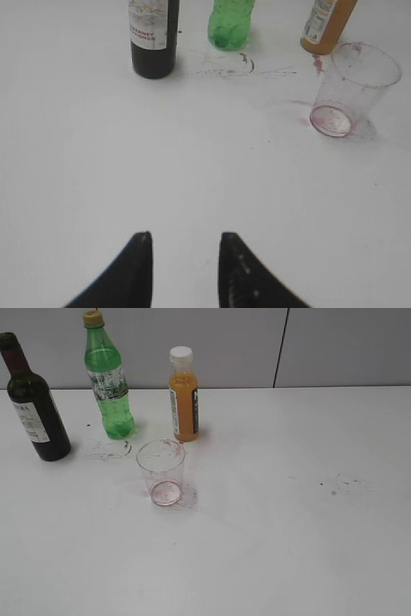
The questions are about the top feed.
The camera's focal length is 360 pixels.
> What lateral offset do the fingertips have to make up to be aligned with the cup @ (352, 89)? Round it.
Right: 0.19 m
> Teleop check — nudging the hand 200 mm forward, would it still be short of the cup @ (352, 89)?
Yes
